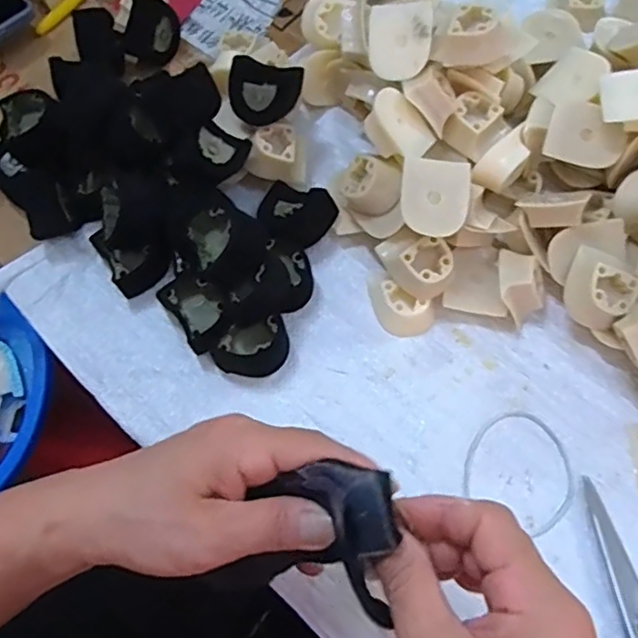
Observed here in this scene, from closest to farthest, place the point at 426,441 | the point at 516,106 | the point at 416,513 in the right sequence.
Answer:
the point at 416,513 < the point at 426,441 < the point at 516,106

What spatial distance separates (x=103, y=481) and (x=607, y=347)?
32.4 centimetres

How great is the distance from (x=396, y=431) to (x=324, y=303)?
0.099 meters

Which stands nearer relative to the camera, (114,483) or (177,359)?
(114,483)

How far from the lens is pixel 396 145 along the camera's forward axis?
1.239ft

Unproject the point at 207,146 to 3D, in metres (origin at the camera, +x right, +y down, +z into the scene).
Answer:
(-0.074, -0.115, 0.382)

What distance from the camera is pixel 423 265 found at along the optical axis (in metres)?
0.390

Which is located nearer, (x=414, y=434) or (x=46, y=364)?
(x=414, y=434)

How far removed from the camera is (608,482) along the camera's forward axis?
38.4 centimetres

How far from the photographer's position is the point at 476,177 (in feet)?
1.337

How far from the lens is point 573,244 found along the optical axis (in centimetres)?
39.9

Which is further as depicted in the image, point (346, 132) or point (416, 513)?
point (346, 132)

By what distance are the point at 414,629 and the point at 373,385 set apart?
185mm

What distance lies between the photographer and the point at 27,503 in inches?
10.44

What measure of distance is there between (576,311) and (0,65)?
1.622 ft

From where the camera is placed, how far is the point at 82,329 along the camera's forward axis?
406 millimetres

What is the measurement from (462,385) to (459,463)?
50 millimetres

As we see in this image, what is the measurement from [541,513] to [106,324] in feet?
0.996

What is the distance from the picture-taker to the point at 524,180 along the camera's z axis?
43.5 cm

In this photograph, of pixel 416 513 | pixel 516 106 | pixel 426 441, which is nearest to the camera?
pixel 416 513

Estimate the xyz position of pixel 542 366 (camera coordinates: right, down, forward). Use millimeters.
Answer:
(147, 30, 410)

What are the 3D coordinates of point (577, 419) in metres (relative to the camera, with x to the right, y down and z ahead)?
(0.163, 0.062, 0.398)

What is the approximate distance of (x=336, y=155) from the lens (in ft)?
1.488
